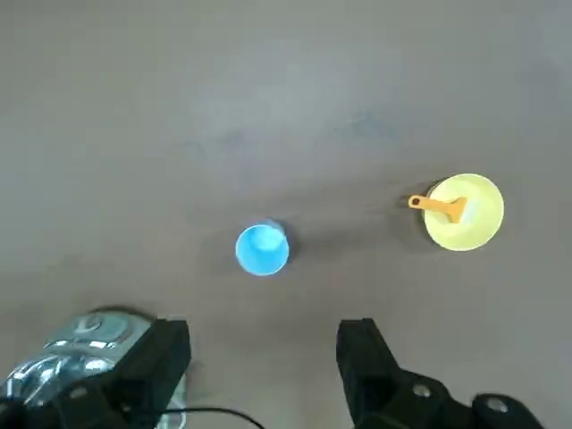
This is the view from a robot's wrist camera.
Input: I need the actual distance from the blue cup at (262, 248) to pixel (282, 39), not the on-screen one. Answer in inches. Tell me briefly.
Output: As the crow flies, the blue cup at (262, 248) to pixel (282, 39) is 12.7 in.
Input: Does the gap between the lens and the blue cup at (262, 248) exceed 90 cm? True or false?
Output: false
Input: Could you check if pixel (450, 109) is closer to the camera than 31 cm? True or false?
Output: false
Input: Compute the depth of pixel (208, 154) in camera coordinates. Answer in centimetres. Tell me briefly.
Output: The range from the camera to pixel (208, 154) is 55.2 cm.
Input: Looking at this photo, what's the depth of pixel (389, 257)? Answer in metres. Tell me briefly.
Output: Pixel (389, 257) has a depth from the camera of 0.580 m.
